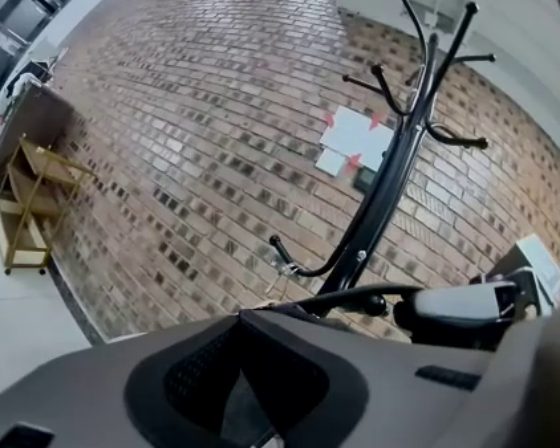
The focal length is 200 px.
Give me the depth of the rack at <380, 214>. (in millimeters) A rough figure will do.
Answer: 292
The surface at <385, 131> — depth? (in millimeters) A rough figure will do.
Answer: 733
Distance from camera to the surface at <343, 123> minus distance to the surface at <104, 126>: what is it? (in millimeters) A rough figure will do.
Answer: -147
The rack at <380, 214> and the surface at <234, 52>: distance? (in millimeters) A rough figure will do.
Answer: 1154
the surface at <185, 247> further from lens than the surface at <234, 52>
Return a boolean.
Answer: false
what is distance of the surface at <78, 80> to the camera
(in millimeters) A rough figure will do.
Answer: 1066
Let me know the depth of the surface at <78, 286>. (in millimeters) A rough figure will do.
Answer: 743
